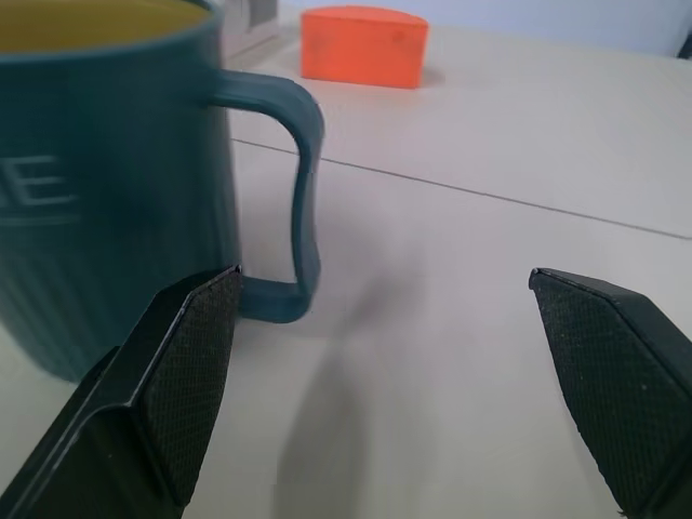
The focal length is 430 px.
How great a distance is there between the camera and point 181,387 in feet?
0.22

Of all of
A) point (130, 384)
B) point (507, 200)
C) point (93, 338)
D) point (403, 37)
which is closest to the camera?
point (130, 384)

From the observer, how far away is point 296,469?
0.11 metres

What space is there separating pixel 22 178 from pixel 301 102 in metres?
0.06

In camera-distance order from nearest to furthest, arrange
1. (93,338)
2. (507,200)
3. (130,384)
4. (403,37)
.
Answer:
(130,384), (93,338), (507,200), (403,37)

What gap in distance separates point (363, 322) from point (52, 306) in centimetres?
9.5

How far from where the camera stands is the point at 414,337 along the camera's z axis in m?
0.15

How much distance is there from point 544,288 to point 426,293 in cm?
7.4

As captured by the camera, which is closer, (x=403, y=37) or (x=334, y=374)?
(x=334, y=374)

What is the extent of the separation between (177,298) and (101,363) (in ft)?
0.05

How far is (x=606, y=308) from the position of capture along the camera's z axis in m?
0.07

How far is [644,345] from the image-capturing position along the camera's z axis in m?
0.07

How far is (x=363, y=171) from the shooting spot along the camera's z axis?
24.1 centimetres

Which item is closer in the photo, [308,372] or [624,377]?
[624,377]

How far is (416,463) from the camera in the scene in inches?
4.64

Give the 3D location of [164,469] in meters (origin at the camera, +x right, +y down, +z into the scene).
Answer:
(-0.025, 0.031, 0.061)

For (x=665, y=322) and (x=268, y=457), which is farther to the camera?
(x=268, y=457)

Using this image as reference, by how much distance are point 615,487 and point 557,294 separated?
3.6cm

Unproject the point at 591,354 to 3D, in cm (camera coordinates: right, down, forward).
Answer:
(4.5, 1.7, 7.6)

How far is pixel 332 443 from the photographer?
120mm

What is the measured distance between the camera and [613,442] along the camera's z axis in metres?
0.07

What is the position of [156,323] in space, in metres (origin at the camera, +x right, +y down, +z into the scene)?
(-0.029, 0.010, 0.067)

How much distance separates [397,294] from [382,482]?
0.231 feet
